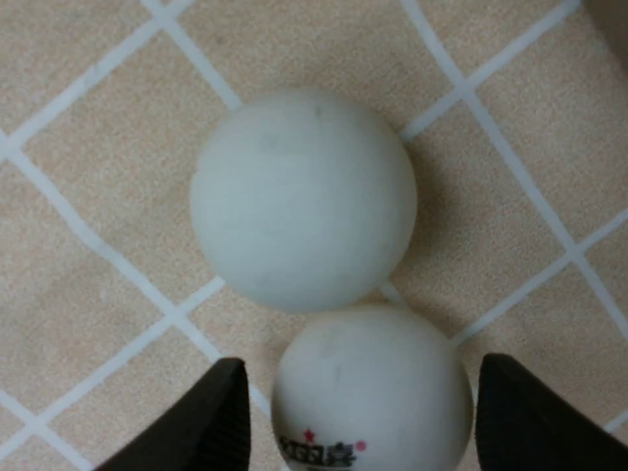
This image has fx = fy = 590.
Quick one: depth of point (470, 354)? Tell me briefly.
=> About 0.140 metres.
I want to know how far point (18, 59) is from the camera. Tell me briefly.
=> Approximately 0.114 metres.
From where this photo was taken, how far away is point (131, 174)? Tell me briefly.
=> Depth: 0.121 metres.
Camera distance of point (122, 320)? Tell me briefly.
=> 0.129 metres from the camera.
How much extra distance from the camera does point (214, 334) have compared with point (277, 235)? Tell me briefly.
=> Estimated 0.039 metres.
Tell me the distance from the viewpoint to point (467, 405). Tell me briefly.
=> Point (467, 405) sits about 0.111 metres away.
Calculate the distance from point (131, 174) to point (467, 405). Tell me briefly.
=> Somewhere around 0.080 metres.
need distance point (277, 235) to point (214, 334)
Tell me briefly.
=> Somewhere around 0.048 metres.
